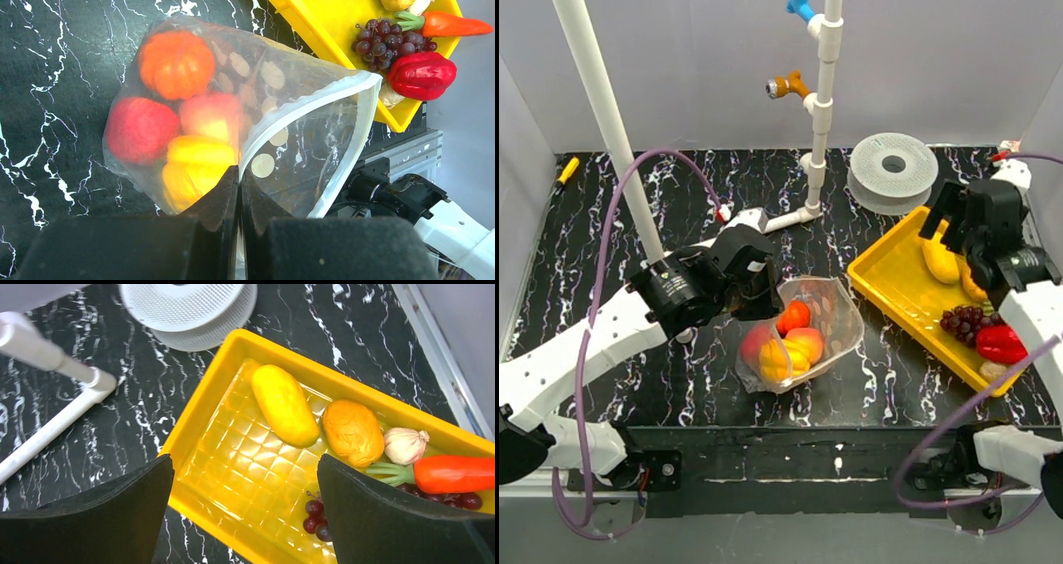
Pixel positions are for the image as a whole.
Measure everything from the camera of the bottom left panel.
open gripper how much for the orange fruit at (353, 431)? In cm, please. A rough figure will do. About 6 cm
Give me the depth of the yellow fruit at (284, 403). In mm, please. About 318 mm
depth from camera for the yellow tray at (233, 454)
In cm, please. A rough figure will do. About 37 cm
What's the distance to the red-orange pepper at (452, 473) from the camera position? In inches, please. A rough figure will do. About 10 in
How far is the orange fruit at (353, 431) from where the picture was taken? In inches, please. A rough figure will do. About 12 in
